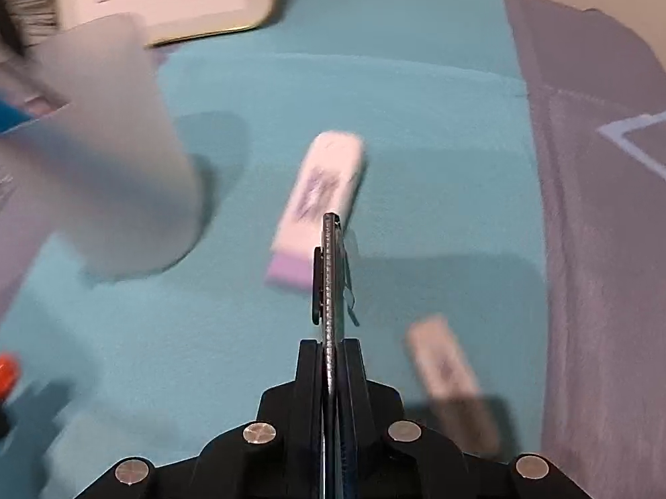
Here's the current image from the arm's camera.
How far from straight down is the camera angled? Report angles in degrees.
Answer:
32°
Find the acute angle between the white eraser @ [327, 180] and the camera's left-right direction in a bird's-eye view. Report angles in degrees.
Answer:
73°
